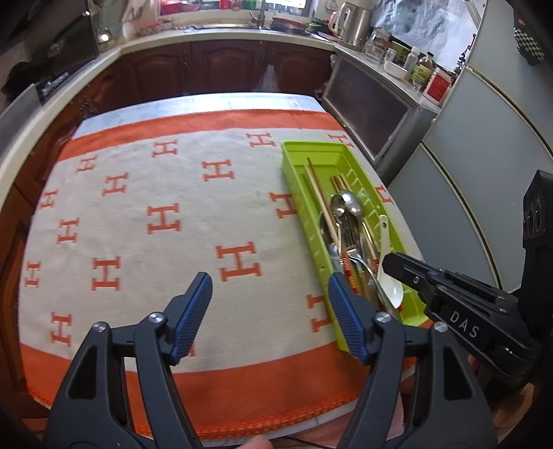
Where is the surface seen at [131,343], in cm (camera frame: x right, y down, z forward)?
(-5.5, 5.1, 6.1)

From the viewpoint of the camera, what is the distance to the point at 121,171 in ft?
0.94

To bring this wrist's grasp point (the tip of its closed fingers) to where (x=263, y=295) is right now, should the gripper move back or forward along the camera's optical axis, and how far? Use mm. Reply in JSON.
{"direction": "forward", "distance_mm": 93}

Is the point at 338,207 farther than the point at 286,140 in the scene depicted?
No

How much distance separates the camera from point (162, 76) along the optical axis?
2.509 feet

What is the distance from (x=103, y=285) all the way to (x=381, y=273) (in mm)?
349

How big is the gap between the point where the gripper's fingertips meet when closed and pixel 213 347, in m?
0.13

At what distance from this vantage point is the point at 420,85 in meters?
0.60

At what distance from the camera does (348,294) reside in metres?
0.10

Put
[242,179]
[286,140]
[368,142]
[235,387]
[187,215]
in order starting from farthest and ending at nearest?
[368,142] → [286,140] → [242,179] → [187,215] → [235,387]

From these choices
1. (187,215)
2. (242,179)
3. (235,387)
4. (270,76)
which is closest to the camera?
(235,387)

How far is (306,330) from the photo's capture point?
20.7 cm

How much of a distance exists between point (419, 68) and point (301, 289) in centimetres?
102.4

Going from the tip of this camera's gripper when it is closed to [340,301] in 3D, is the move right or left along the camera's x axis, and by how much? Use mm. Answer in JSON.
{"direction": "right", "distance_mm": 36}

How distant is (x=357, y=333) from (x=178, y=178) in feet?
0.99

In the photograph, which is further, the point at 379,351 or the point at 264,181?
the point at 264,181

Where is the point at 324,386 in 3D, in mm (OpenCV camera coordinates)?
(58, 182, 170)

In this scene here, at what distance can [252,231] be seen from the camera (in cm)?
26.6

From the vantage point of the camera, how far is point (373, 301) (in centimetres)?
22.2

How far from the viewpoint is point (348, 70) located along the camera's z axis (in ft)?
2.64

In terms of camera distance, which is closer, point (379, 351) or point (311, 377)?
point (379, 351)

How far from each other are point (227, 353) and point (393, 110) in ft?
2.80

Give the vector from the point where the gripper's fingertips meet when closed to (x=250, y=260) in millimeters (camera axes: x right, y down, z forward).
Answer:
(-23, 15, 114)

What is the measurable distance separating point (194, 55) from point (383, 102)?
85.8cm

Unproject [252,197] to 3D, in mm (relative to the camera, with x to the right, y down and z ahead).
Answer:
(-25, -28, 295)

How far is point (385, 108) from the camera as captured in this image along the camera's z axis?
65.7 centimetres

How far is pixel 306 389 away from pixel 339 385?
40 millimetres
